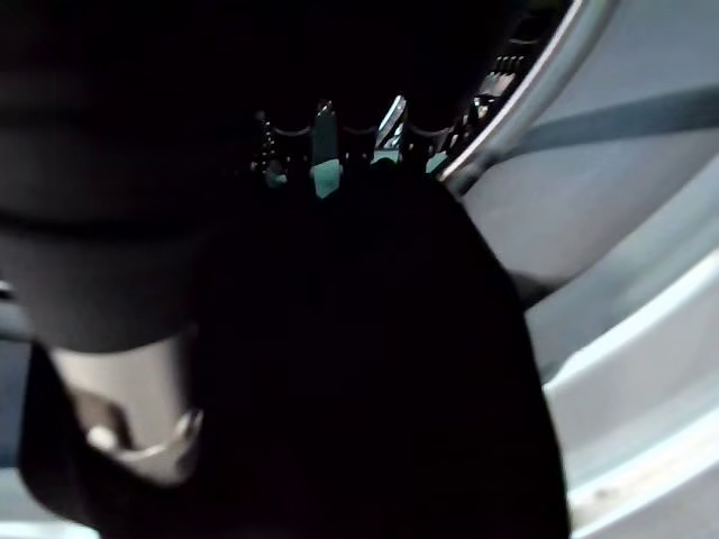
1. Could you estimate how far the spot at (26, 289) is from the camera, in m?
Relative to the camera, the spot at (26, 289) sits at a depth of 0.060m.
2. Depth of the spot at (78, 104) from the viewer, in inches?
Looking through the camera, the spot at (78, 104) is about 1.8in away.
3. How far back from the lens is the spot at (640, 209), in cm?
The range from the camera to the spot at (640, 209) is 16.2cm.
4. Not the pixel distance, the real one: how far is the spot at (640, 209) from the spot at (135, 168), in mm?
Between the spot at (640, 209) and the spot at (135, 168), the distance is 199mm.
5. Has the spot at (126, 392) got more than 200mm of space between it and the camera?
no
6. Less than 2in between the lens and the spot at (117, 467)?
no
